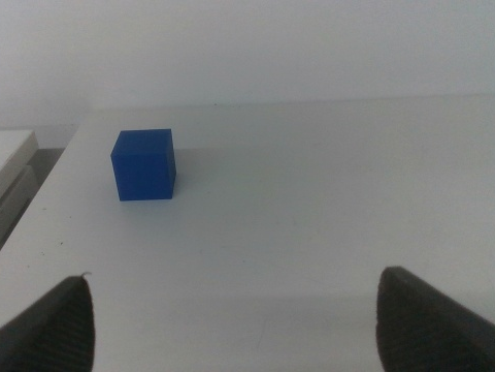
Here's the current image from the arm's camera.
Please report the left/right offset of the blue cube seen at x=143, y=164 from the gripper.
Left 7.0 cm
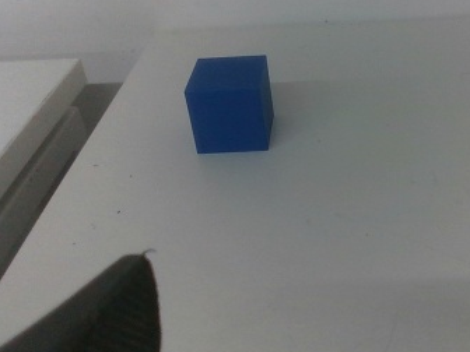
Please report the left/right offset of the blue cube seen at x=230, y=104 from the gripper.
Left 6.8 cm
